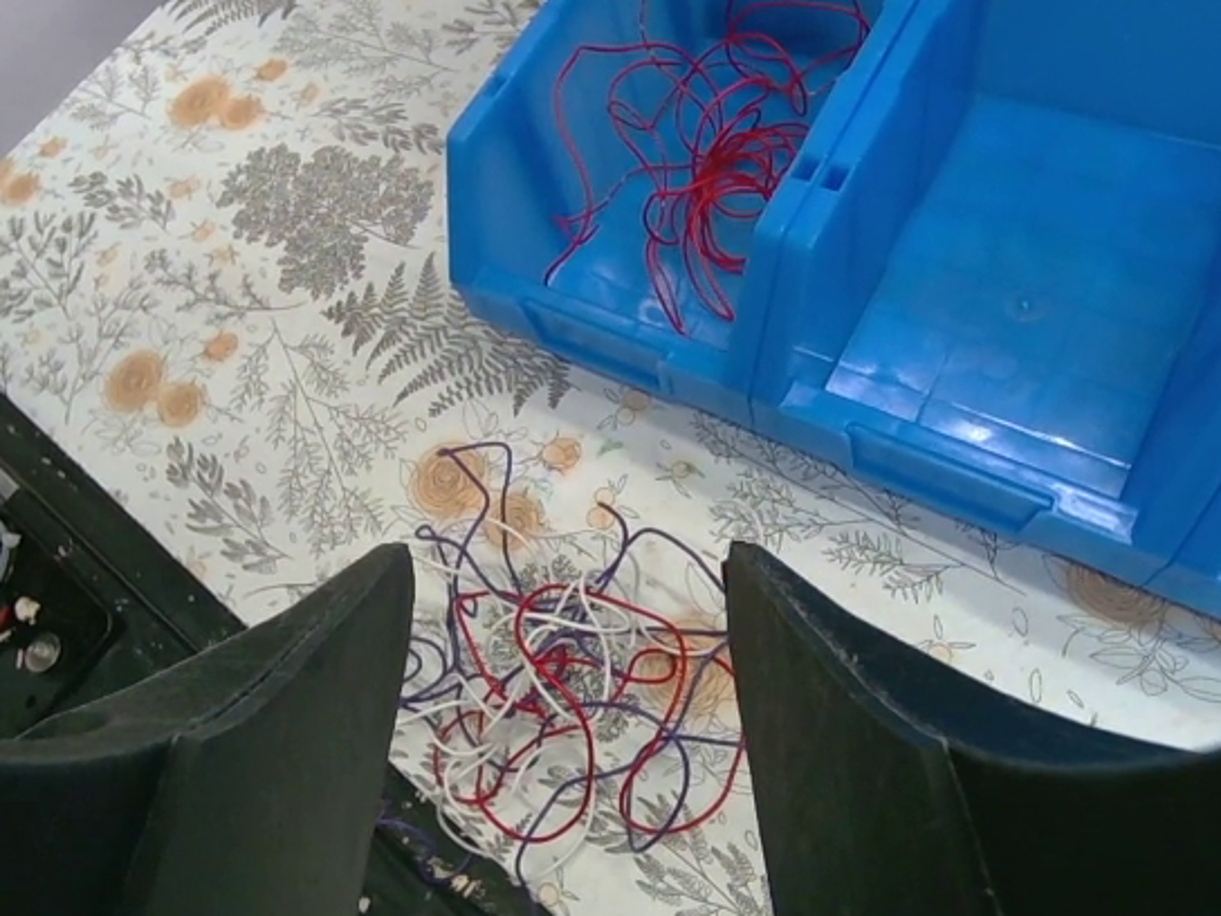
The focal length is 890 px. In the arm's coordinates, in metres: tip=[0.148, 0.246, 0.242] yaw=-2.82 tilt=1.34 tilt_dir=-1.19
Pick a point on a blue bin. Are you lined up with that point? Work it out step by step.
Blue bin: pixel (512, 171)
Spot straight below the gripper: (722, 752)
Offset right in the picture ~ -0.067 m
Offset up in the picture ~ 0.241 m
Picture right, in the arm's axes = (cos(yaw), sin(yaw)) = (cos(-2.82), sin(-2.82)) = (-0.949, -0.316)
Picture up, in the arm's axes = (-sin(yaw), cos(yaw)) = (0.316, -0.949)
Move = offset right * picture right + offset up * picture up = -0.067 * (-0.949, -0.316) + 0.241 * (0.316, -0.949) = (0.140, -0.208) m
Goal = tip + move = (0.148, 0.246) + (0.140, -0.208) = (0.288, 0.038) m
Length of the move = sqrt(0.140**2 + (-0.208)**2) = 0.251 m
Lined up (within 0.02 m)? 0.251 >= 0.02, so no
